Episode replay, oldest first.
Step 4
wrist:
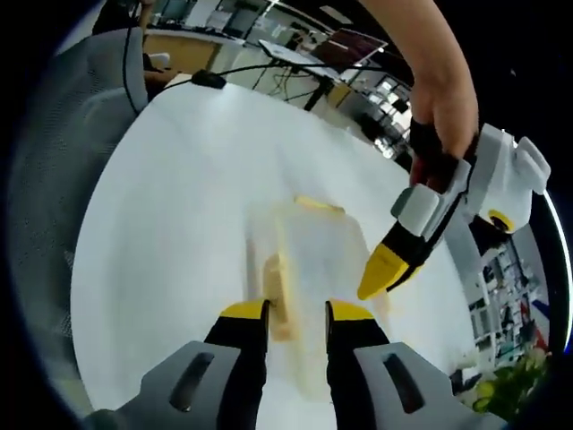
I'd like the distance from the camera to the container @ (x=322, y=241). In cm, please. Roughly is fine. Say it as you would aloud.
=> twenty-six centimetres
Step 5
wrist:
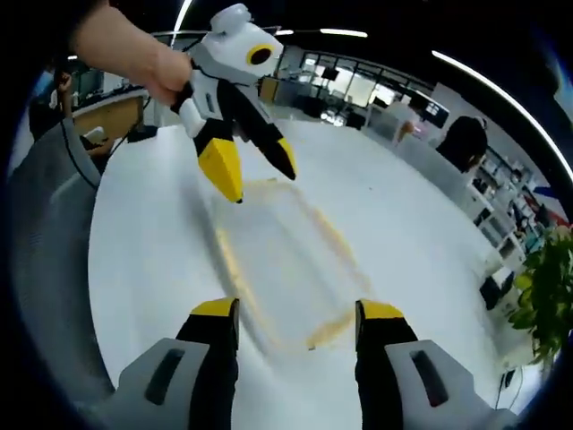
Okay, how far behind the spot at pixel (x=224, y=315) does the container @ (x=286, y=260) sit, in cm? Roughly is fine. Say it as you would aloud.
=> sixteen centimetres
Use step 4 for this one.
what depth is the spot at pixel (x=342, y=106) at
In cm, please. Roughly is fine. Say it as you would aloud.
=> four hundred fourteen centimetres
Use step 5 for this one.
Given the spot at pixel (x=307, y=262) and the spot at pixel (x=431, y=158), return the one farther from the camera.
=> the spot at pixel (x=431, y=158)
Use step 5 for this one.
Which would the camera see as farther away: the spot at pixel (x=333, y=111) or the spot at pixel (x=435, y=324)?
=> the spot at pixel (x=333, y=111)
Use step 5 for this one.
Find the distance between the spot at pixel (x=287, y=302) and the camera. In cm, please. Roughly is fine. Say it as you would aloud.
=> twenty centimetres
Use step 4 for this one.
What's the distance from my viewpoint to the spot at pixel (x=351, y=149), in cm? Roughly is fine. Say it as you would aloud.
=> fifty-seven centimetres
